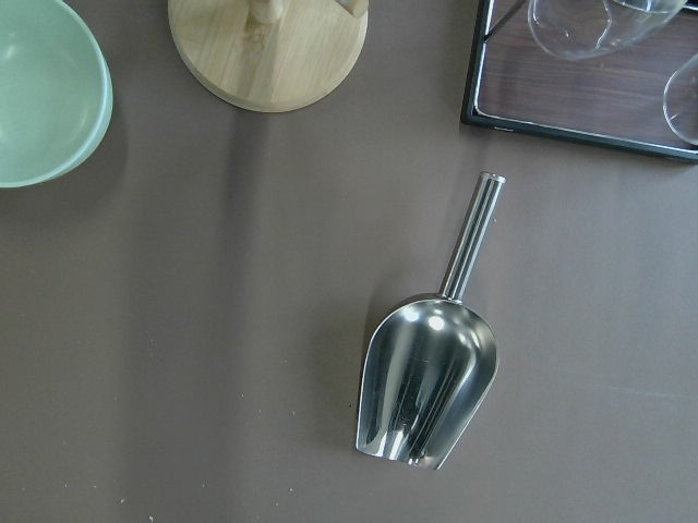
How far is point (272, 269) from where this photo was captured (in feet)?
1.310

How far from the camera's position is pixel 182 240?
15.50 inches

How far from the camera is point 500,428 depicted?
418 millimetres

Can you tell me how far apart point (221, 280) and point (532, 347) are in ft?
0.848

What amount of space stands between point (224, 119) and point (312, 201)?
0.093m

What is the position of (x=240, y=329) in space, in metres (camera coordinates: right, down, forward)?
(-0.087, 0.055, 0.400)

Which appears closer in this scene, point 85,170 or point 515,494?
point 85,170

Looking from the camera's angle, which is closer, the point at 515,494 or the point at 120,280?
the point at 120,280

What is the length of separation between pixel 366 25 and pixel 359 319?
9.13 inches

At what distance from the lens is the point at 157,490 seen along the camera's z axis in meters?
0.402

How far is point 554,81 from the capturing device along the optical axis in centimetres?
40.1

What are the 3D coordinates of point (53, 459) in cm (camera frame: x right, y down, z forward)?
(-23.3, 15.7, 39.6)

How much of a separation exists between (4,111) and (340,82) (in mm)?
250

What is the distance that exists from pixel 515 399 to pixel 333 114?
0.275 meters

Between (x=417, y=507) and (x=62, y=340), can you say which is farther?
(x=417, y=507)

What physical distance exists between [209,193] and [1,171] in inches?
5.51

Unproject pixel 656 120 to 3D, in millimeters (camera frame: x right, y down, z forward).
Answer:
(246, -112, 404)

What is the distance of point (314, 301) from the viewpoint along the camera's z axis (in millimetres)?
403

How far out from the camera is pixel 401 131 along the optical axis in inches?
15.78

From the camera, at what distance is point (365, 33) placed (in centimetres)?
39.4

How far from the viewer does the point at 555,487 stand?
424mm
